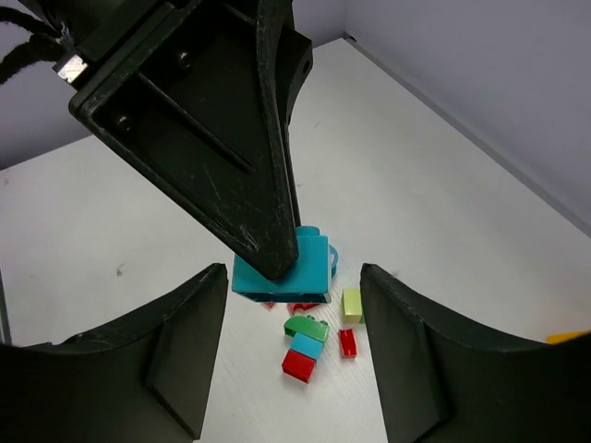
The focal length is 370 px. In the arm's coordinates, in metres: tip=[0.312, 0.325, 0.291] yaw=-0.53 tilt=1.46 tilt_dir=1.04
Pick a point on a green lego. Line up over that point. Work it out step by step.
Green lego: at (307, 325)
Where the gripper would land: (292, 270)
Error right in the image: about 0.010 m
Error up in the image: about 0.064 m (as if seen from straight overhead; perspective puts the point's pixel below the landing spot)
Image right, in the arm's axes = (cos(yaw), sin(yaw)) = (cos(-0.53), sin(-0.53)) = (0.863, -0.506)
Image up, in the arm's axes = (-sin(yaw), cos(yaw)) = (0.506, 0.863)
Move = error right * image right + error up * image up = 0.010 * (0.863, -0.506) + 0.064 * (0.506, 0.863) = (0.041, 0.050) m
New position = tip + move = (0.312, 0.325) + (0.041, 0.050) = (0.353, 0.375) m
Distance to move = sqrt(0.041^2 + 0.050^2) = 0.065 m
Already lined up (within 0.02 m)? 0.065 >= 0.02, so no
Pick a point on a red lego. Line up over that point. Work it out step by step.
Red lego: at (298, 365)
Where the gripper would land: (292, 270)
Error right in the image: about 0.001 m
Error up in the image: about 0.022 m (as if seen from straight overhead; perspective puts the point's pixel below the landing spot)
Image right, in the arm's axes = (cos(yaw), sin(yaw)) = (cos(-0.53), sin(-0.53)) = (0.863, -0.506)
Image up, in the arm's axes = (-sin(yaw), cos(yaw)) = (0.506, 0.863)
Move = error right * image right + error up * image up = 0.001 * (0.863, -0.506) + 0.022 * (0.506, 0.863) = (0.012, 0.018) m
New position = tip + move = (0.312, 0.325) + (0.012, 0.018) = (0.324, 0.343) m
Distance to move = sqrt(0.012^2 + 0.018^2) = 0.022 m
Already lined up (within 0.02 m)? 0.022 >= 0.02, so no
